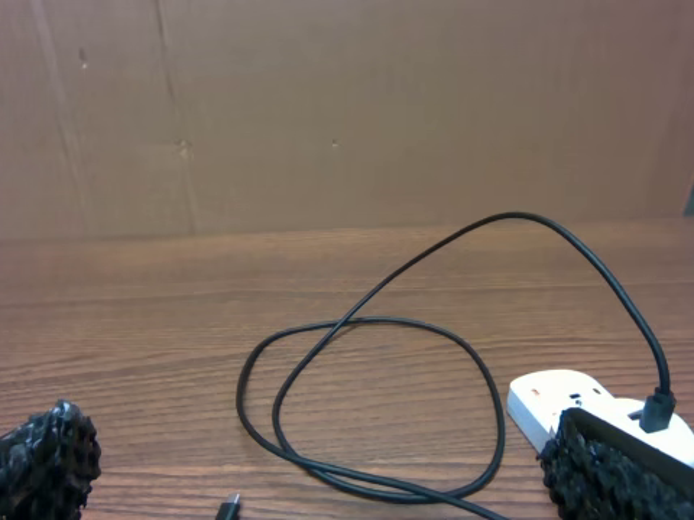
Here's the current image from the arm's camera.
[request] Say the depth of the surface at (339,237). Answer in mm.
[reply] It's about 619 mm away.
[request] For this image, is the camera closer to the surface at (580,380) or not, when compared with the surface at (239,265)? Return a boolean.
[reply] true
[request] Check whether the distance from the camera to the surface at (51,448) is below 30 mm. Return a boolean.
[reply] false
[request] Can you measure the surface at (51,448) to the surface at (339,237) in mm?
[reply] Straight line: 547 mm.
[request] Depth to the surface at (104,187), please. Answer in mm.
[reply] Its depth is about 603 mm.
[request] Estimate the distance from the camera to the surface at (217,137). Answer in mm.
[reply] That's 585 mm.
